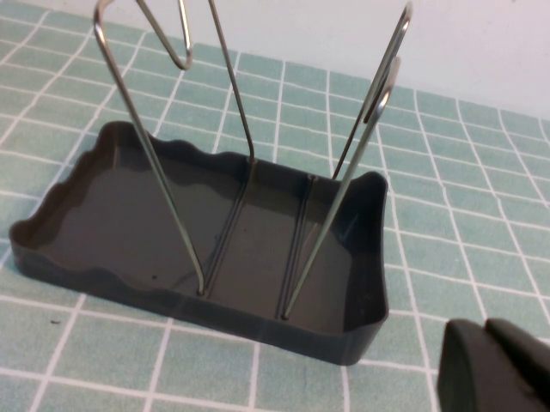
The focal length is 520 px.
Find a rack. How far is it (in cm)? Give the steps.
Position in the image: (129, 224)
Opposite edges: (78, 159), (386, 185)
Size in pixels = sqrt((386 - 78)**2 + (185 - 159)**2) = 309 px
Physical size ~ 22.2 cm
Depth = focal length * physical size / size in pixels = 520 * 22.2 / 309 = 37.4 cm
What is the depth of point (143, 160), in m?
0.409
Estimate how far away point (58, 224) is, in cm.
33.9
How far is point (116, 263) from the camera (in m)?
0.328
